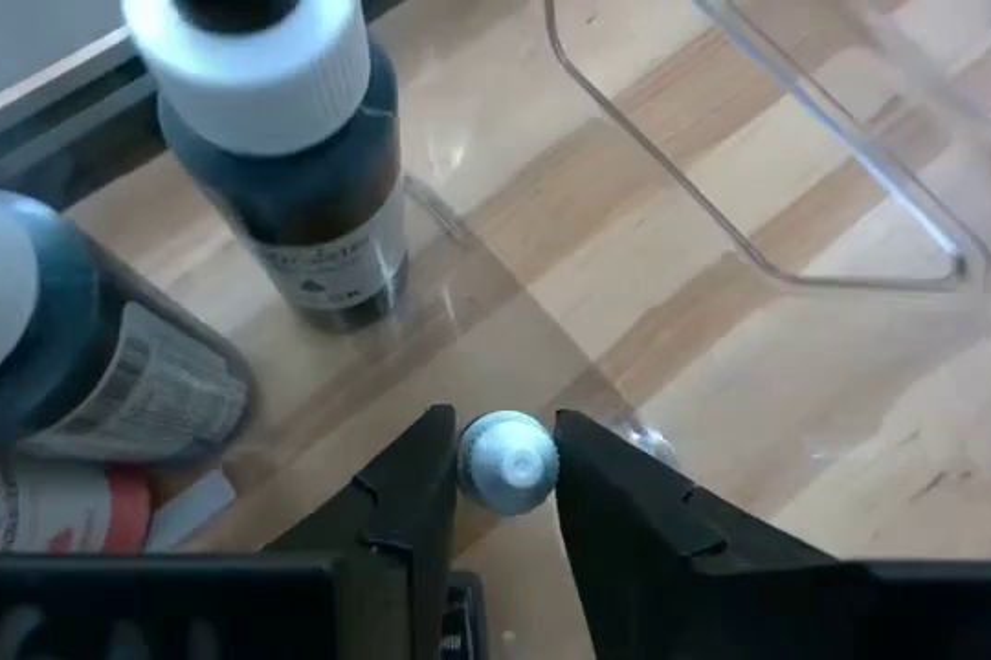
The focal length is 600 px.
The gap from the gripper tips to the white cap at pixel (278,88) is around 7.0 centimetres.
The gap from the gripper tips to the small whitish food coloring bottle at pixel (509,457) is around 1.1 centimetres.
